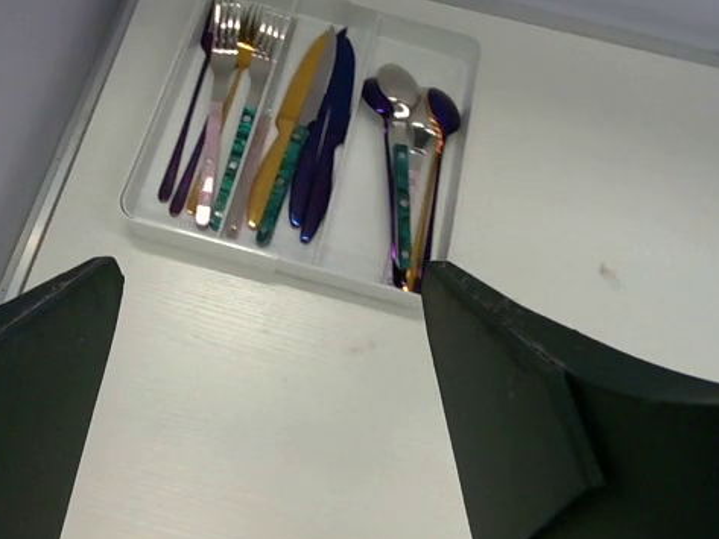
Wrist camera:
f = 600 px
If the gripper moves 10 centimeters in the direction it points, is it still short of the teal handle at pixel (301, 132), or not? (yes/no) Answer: yes
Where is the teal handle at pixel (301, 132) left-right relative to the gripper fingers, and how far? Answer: 0.011 meters right
